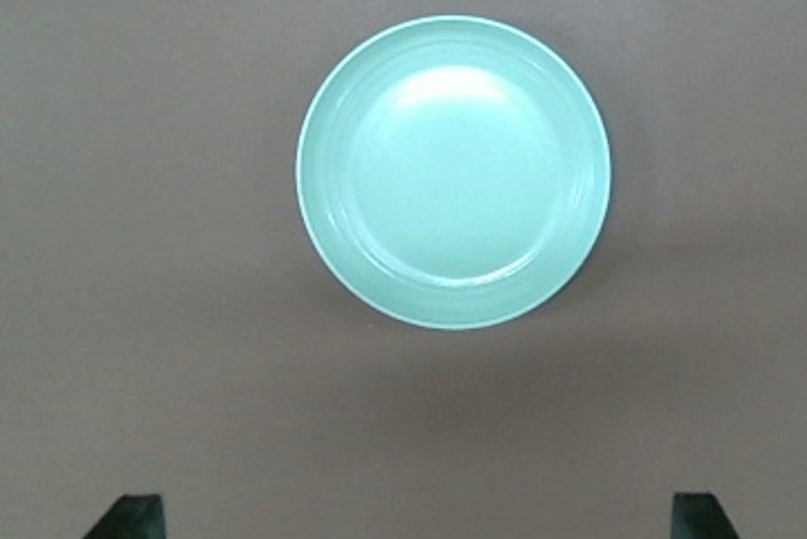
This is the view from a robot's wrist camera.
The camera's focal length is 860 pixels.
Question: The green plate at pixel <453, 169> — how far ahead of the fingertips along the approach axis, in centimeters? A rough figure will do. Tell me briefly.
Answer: 39 cm.

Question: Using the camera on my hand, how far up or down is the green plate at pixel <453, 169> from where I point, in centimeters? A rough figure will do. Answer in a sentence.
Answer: Shift 4 cm up to line up.

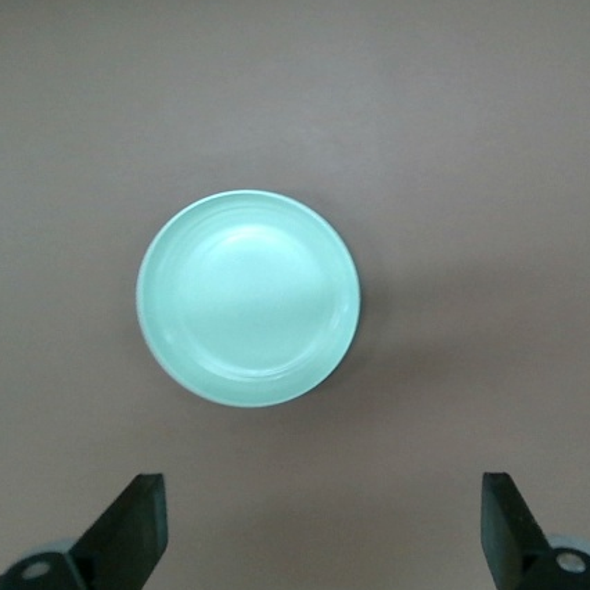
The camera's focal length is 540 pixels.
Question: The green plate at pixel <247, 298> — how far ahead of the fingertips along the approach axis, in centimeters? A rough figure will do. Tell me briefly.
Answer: 33 cm.

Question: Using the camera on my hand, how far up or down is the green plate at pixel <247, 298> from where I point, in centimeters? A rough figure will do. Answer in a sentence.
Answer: Shift 2 cm up to line up.

